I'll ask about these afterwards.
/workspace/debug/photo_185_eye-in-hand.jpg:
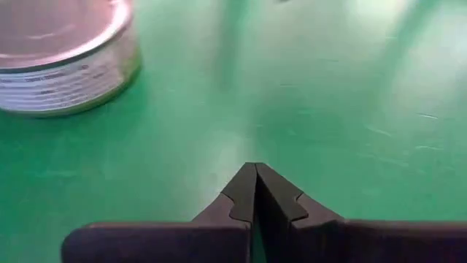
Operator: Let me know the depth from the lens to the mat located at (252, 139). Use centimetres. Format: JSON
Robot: {"result_cm": 13.3}
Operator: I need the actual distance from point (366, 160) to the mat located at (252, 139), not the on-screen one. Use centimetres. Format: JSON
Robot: {"result_cm": 6.4}
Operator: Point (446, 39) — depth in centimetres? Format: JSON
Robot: {"result_cm": 19.7}
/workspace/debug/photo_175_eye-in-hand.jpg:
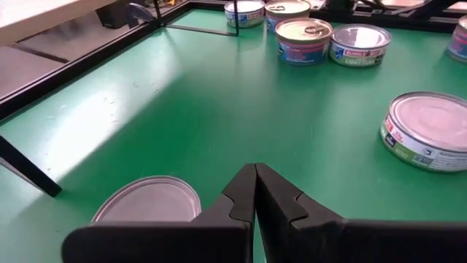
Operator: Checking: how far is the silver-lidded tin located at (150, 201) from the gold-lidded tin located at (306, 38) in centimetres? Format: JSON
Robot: {"result_cm": 30.2}
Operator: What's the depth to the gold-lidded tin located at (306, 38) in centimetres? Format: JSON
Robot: {"result_cm": 34.3}
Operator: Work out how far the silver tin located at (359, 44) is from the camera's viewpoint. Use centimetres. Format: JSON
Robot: {"result_cm": 34.1}
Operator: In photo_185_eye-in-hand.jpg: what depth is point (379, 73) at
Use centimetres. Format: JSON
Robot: {"result_cm": 17.0}
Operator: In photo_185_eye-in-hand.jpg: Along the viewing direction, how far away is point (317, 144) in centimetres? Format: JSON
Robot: {"result_cm": 13.2}
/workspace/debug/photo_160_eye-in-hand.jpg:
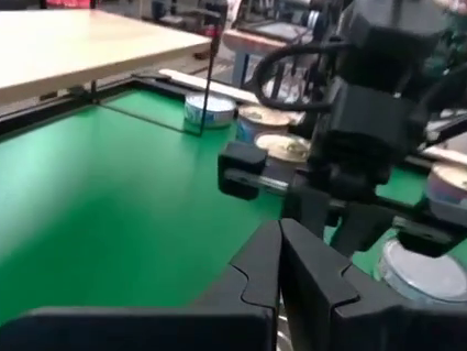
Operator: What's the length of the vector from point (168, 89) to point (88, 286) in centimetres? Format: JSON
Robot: {"result_cm": 48.7}
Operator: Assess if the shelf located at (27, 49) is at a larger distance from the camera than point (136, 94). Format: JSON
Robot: {"result": false}
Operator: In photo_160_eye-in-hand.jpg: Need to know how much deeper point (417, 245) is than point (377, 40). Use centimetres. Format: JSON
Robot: {"result_cm": 4.6}
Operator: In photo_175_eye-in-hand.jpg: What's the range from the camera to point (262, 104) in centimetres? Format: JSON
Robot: {"result_cm": 30.9}
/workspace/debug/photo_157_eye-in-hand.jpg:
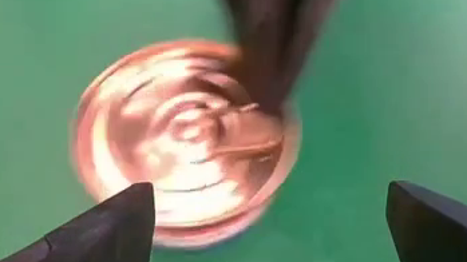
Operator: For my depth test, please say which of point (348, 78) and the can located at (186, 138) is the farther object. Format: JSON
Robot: {"result": "point (348, 78)"}
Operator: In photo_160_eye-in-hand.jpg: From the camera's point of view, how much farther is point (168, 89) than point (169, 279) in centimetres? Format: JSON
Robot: {"result_cm": 39.7}
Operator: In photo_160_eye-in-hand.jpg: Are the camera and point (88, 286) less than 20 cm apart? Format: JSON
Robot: {"result": false}
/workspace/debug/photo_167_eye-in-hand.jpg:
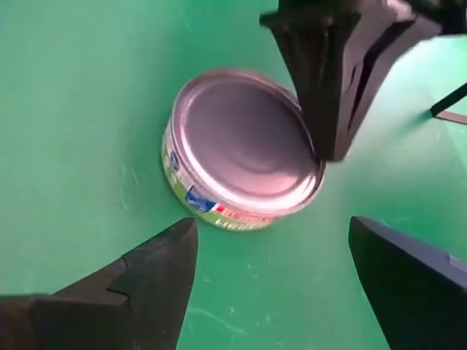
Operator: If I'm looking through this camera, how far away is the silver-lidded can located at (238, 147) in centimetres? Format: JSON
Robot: {"result_cm": 15.2}
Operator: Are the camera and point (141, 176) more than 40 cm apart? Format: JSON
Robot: {"result": false}
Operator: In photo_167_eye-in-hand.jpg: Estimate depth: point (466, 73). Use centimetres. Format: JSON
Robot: {"result_cm": 39.3}
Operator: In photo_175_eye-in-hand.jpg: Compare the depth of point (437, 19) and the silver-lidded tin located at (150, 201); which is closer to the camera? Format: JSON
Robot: {"result": "silver-lidded tin located at (150, 201)"}
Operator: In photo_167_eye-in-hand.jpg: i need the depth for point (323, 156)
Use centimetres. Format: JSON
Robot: {"result_cm": 16.2}
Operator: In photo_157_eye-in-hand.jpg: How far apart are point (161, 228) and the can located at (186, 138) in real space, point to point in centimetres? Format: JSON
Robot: {"result_cm": 3.9}
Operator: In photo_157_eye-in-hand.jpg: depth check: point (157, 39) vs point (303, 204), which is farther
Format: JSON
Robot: {"result": "point (157, 39)"}
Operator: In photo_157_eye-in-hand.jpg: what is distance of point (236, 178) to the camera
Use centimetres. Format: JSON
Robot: {"result_cm": 18.4}
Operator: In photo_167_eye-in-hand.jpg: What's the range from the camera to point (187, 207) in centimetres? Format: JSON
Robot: {"result_cm": 16.6}
